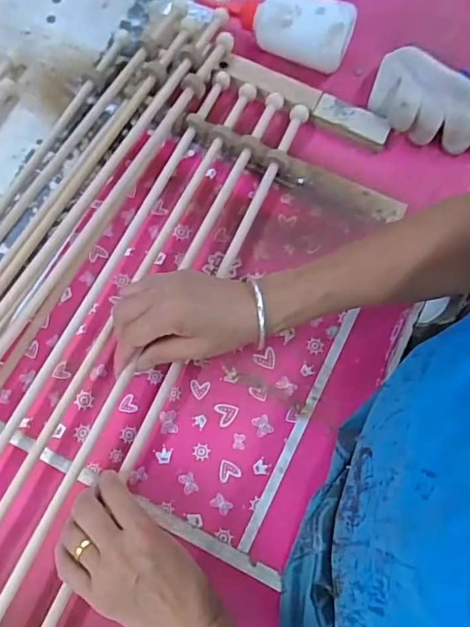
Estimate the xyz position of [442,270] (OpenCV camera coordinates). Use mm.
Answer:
(161, -27, 430)

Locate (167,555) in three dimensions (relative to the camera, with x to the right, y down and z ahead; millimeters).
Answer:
(-53, 182, 341)

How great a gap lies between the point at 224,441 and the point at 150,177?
0.966 feet

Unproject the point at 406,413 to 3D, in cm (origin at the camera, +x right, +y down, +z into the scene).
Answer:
(9.9, 6.5, 30.4)

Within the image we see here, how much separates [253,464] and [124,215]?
0.288 metres

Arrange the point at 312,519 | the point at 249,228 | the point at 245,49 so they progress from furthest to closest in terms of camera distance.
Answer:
1. the point at 245,49
2. the point at 249,228
3. the point at 312,519

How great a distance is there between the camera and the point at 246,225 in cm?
52.5

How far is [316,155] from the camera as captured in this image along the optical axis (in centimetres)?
56.7

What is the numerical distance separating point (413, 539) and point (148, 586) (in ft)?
0.650

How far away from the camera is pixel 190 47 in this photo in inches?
21.67

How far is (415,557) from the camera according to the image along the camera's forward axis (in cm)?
23.9

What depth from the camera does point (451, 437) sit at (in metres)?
0.260

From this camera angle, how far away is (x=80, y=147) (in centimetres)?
55.0

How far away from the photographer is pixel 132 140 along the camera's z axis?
21.41 inches

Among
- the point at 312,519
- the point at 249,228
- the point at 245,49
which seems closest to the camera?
the point at 312,519

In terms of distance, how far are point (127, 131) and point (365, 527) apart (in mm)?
461

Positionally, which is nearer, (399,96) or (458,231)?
(458,231)

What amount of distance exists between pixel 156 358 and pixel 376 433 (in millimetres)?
196

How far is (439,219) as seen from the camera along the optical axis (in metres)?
0.429

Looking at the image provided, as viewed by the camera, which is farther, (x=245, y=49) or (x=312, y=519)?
(x=245, y=49)

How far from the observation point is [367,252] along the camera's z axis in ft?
1.417

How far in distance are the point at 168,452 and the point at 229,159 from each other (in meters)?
0.316
